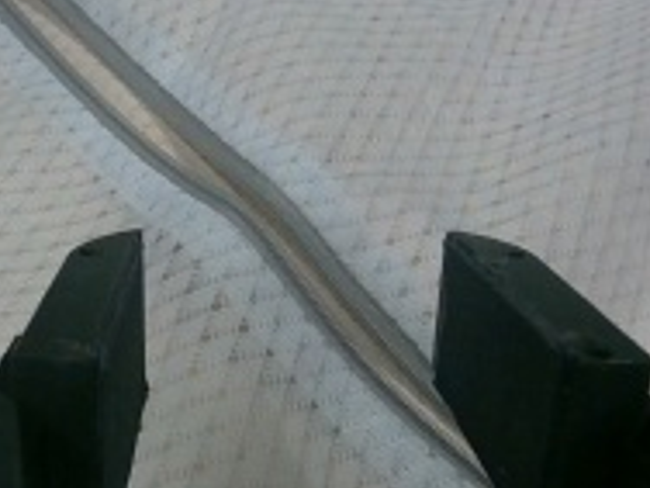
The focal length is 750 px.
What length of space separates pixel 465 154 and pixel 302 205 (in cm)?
4.5

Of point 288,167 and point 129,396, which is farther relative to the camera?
point 288,167

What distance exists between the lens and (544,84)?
0.211m

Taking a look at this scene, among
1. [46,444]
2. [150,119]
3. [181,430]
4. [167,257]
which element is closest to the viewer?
[46,444]

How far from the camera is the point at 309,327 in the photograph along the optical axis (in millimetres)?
160

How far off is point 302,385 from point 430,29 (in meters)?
0.116

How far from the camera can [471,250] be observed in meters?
0.098

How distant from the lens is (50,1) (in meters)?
0.207

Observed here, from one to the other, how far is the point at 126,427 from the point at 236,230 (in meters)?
0.091

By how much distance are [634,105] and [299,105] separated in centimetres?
8.9

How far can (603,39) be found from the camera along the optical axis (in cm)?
22.4

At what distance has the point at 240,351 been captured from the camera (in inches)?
6.10

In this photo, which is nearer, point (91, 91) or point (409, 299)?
point (409, 299)

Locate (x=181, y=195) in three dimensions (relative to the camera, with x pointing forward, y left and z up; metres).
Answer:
(0.175, 0.034, 0.011)

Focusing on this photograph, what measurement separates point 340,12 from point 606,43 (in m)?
0.075

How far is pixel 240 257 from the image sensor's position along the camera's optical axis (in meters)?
0.167

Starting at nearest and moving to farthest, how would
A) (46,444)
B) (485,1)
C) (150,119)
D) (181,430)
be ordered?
(46,444)
(181,430)
(150,119)
(485,1)

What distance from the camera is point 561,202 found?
0.188 metres

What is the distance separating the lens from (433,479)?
0.146 meters

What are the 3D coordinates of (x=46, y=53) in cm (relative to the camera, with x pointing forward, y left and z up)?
(19.6, 7.6, 5.2)

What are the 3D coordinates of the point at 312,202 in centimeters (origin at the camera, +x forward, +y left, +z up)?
(17.8, 0.3, 1.0)
